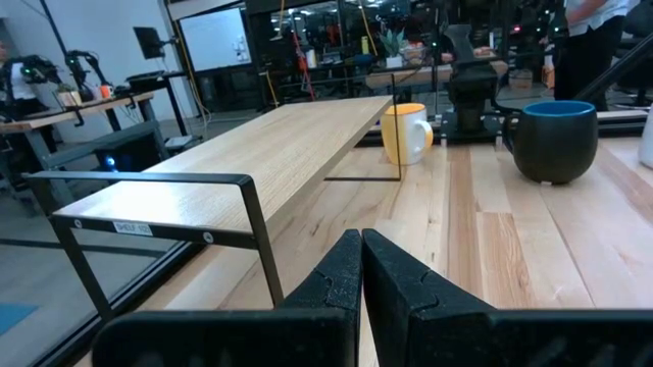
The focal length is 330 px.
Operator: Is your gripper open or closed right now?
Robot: Your gripper is closed, with its fingers together.
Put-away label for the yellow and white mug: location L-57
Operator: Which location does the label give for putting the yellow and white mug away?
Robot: L-57
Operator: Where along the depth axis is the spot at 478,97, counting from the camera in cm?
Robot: 67.5
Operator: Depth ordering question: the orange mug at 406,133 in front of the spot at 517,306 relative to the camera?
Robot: Nope
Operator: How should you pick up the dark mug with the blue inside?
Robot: Grip it gently and keep it upright
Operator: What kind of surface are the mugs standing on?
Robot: A light wooden tabletop
